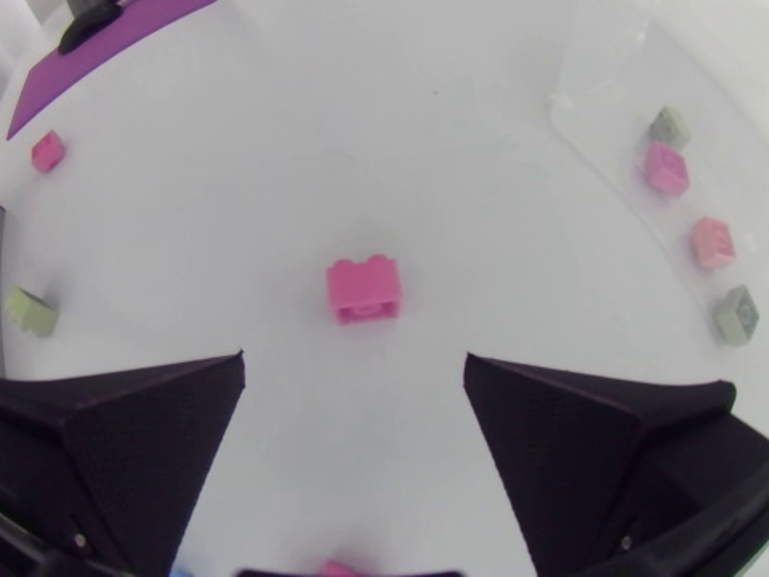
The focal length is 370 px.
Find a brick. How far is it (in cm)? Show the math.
Position in the image: (364, 289)
Opposite edges: (327, 293), (398, 283)
Apparent span = √((398 − 327)² + (293 − 283)²) = 72 px
Actual span ≈ 3.1 cm
Distance = focal length × actual span ÷ apparent span = 370 × 3.1 ÷ 72 = 15.9 cm
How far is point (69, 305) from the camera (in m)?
0.194
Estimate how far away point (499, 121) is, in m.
0.232
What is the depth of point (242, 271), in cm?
19.6
